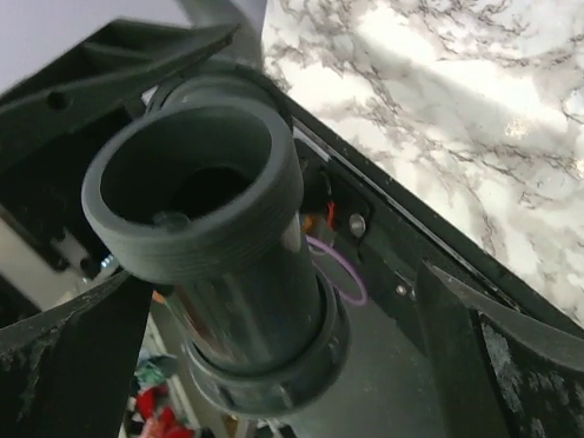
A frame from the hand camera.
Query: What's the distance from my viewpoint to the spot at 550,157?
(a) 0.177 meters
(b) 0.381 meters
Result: (b)
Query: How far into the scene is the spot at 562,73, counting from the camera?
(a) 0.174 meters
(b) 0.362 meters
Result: (b)
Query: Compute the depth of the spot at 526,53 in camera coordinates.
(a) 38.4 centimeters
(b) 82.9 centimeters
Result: (a)
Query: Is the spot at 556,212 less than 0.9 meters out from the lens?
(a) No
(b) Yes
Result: (b)
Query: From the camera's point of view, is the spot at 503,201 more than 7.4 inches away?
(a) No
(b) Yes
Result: (b)
